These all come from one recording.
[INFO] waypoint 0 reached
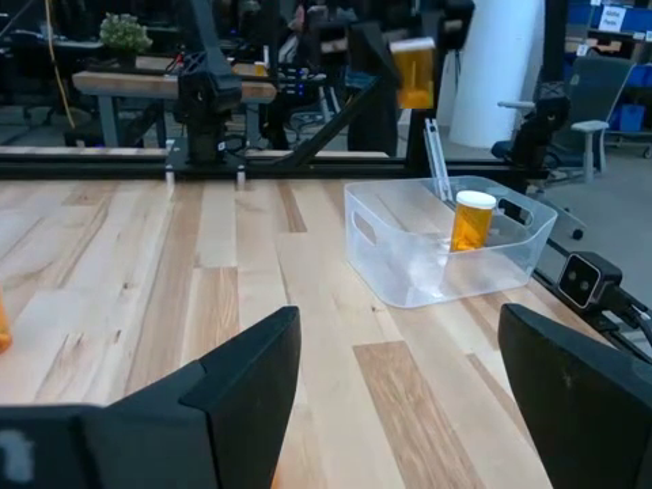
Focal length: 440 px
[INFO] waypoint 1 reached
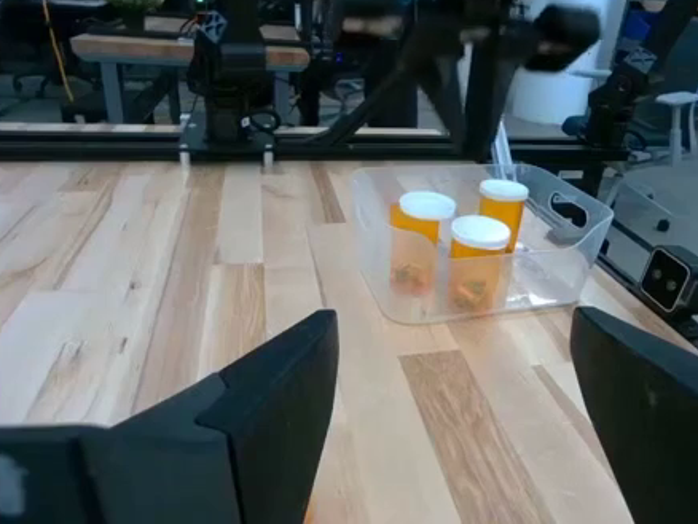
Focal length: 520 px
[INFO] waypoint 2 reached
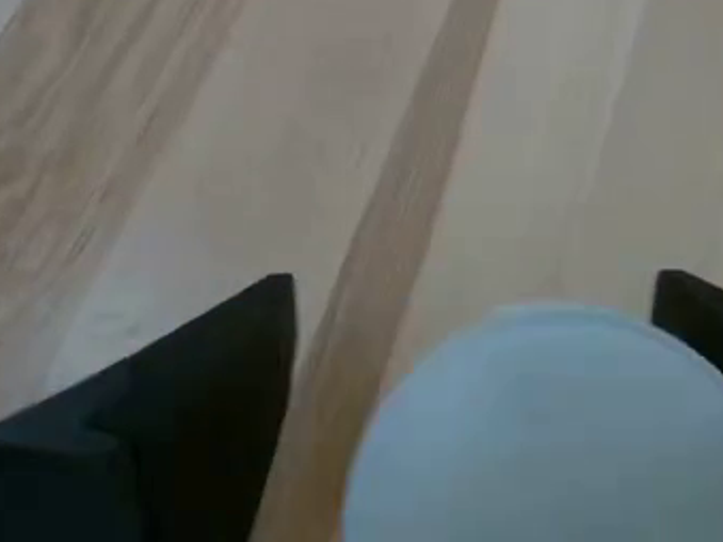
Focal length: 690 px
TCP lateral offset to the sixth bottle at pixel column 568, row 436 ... right: 5 millimetres
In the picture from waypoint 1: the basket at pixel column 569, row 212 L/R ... right
